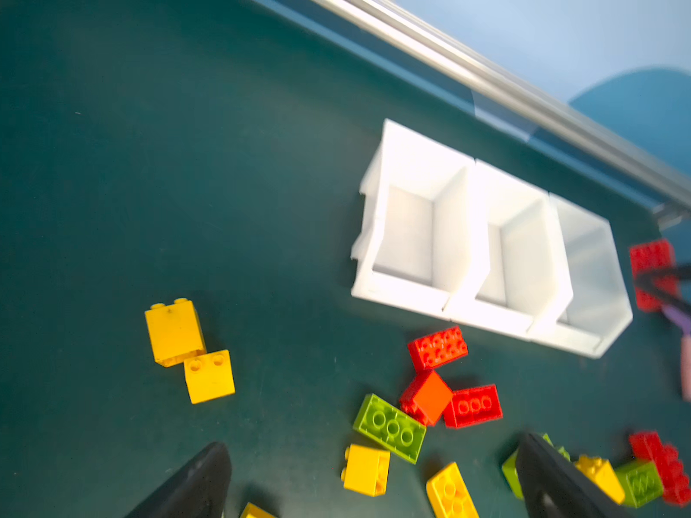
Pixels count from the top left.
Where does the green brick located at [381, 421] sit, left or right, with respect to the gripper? From what I can see, right.
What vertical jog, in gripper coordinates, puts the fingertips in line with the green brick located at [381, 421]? Move 14.3 centimetres down.
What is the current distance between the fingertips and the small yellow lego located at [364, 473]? 18.4 centimetres.
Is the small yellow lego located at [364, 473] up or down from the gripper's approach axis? It's down in the gripper's frame.
